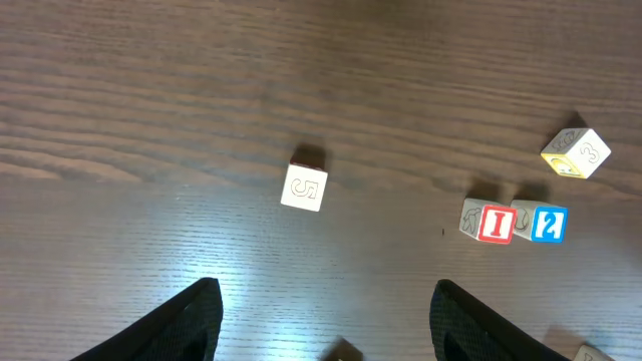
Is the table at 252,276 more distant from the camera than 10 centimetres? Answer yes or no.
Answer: yes
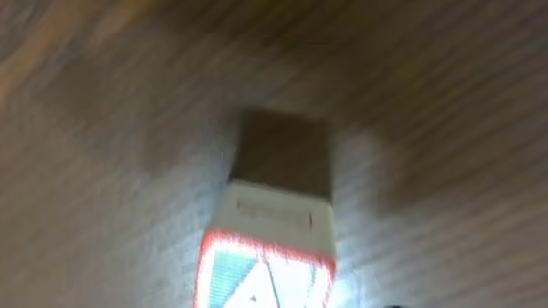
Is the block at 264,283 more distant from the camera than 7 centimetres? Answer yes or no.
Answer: yes
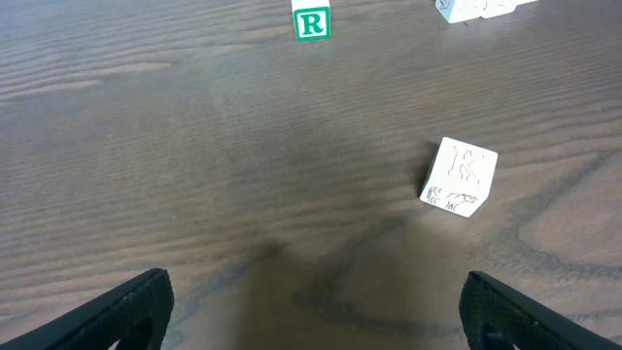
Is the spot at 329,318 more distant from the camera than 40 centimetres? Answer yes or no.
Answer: no
